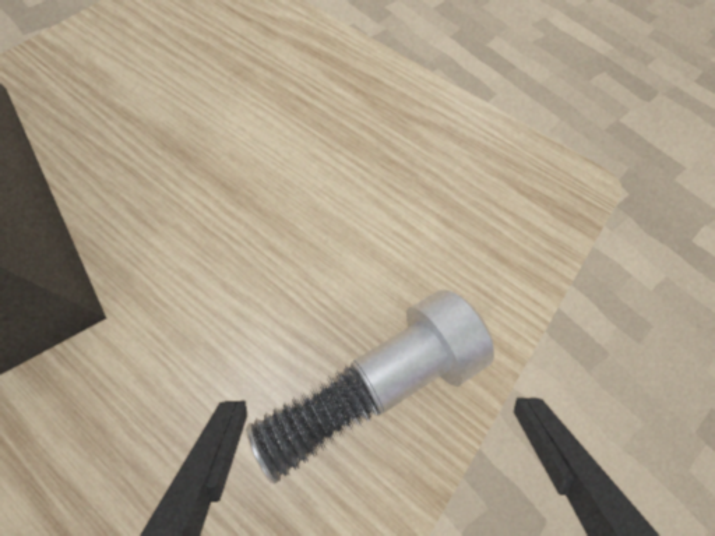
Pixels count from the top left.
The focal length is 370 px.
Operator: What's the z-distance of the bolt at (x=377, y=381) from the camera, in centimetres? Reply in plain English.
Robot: The bolt at (x=377, y=381) lies at roughly 11.3 centimetres from the camera.
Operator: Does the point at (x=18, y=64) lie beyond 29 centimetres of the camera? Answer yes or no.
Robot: No
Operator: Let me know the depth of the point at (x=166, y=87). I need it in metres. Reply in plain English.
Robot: From the lens, the point at (x=166, y=87) is about 0.191 metres away.
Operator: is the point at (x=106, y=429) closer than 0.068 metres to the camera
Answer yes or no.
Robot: No
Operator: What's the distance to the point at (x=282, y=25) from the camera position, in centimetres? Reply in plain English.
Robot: The distance from the camera to the point at (x=282, y=25) is 21.6 centimetres.
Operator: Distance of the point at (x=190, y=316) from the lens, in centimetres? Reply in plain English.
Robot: Along the camera's viewing axis, the point at (x=190, y=316) is 14.3 centimetres out.
